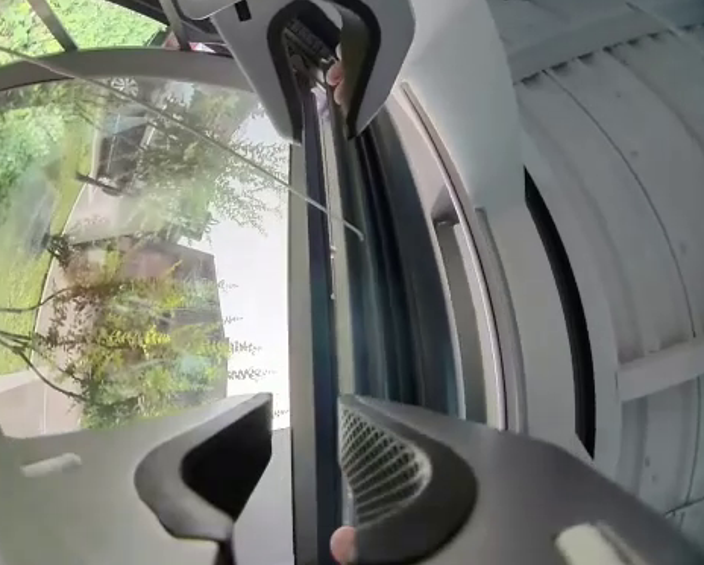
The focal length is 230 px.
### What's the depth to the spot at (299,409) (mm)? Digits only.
170

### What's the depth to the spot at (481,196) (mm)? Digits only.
730

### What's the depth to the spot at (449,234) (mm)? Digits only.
869

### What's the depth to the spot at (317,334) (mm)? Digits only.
178

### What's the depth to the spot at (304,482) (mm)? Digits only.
150

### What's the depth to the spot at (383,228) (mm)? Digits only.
179

